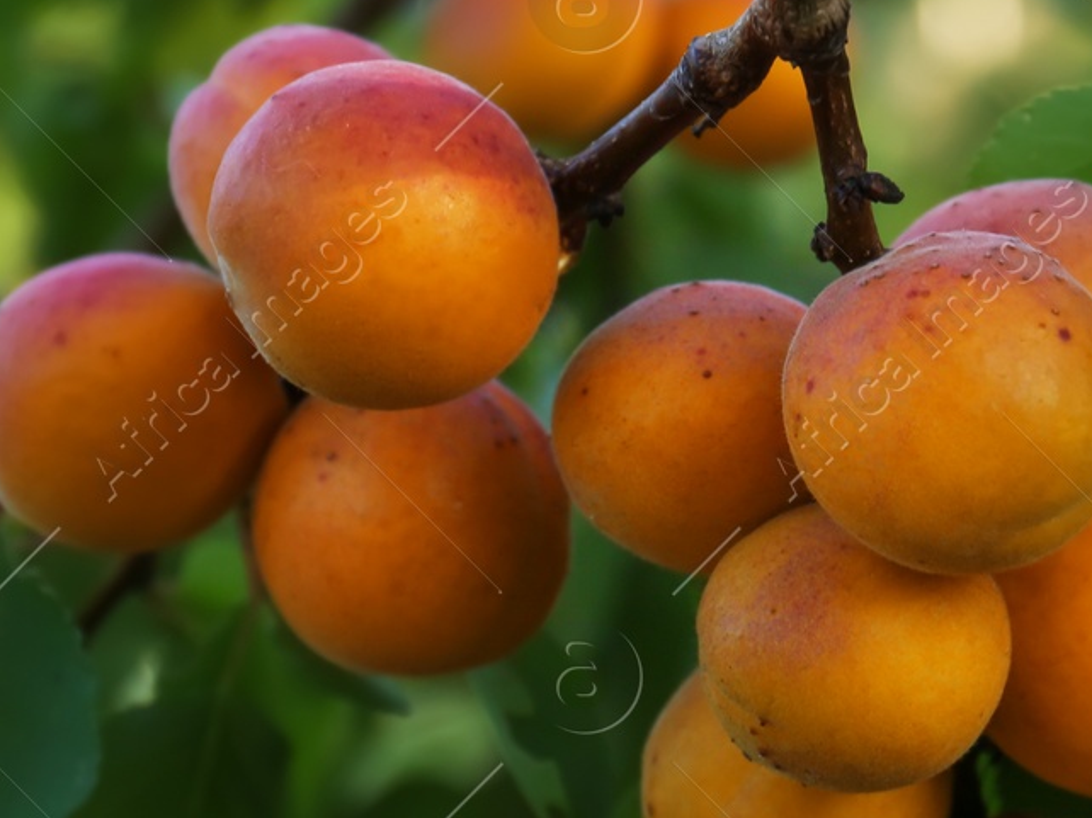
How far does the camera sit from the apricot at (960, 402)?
347 millimeters

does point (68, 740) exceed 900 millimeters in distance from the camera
no

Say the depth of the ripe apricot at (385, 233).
362 millimeters

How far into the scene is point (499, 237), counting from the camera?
373 millimeters

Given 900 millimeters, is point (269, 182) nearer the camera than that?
yes

